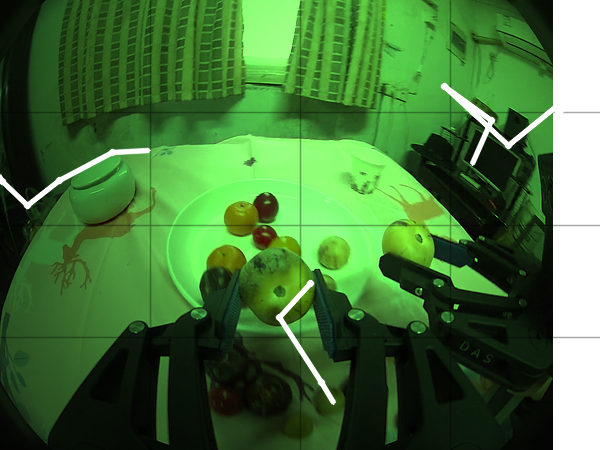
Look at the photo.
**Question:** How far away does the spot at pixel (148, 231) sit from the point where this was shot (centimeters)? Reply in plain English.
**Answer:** About 27.2 centimetres.

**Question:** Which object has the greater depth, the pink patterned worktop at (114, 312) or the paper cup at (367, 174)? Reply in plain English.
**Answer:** Looks like the paper cup.

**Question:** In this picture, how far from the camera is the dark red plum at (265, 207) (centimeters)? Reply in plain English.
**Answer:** About 29.5 centimetres.

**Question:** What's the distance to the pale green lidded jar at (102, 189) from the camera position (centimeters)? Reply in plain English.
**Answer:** Maybe 25.0 centimetres.

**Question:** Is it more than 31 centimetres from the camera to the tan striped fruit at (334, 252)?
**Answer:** No

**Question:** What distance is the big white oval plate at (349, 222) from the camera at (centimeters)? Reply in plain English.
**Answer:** The depth is 29.7 centimetres.

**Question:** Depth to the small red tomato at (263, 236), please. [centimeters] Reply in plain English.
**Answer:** About 25.9 centimetres from the camera.

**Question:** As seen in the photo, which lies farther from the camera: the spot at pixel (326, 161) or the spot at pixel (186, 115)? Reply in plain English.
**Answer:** The spot at pixel (186, 115) is more distant.

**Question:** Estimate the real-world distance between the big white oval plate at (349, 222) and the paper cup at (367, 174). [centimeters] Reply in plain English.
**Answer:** That's roughly 11.9 centimetres.

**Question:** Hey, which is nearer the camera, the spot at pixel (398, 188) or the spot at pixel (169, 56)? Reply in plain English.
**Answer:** It's the spot at pixel (398, 188).

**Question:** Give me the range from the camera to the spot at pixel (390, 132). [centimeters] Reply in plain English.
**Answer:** It's 105.0 centimetres away.

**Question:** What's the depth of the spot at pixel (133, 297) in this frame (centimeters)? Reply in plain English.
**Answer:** Roughly 19.5 centimetres from the viewpoint.

